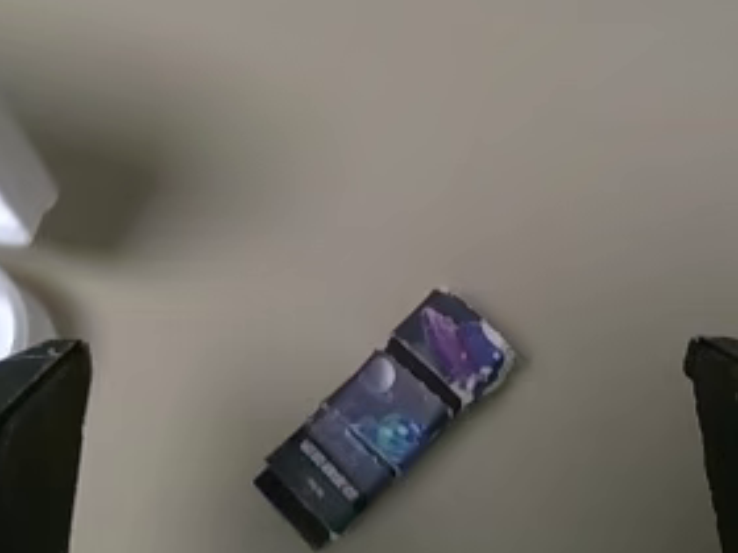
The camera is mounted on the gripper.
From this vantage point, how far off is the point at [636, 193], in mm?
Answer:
181 mm.
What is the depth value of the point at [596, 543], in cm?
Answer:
I'd estimate 16.3 cm.
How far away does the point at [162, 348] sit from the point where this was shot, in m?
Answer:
Somewhere near 0.173 m.
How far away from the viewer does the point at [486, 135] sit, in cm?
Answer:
That's 18.4 cm.
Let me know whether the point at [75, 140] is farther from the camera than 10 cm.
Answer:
Yes
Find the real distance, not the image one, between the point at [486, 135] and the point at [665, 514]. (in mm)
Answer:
Best guess: 70 mm.
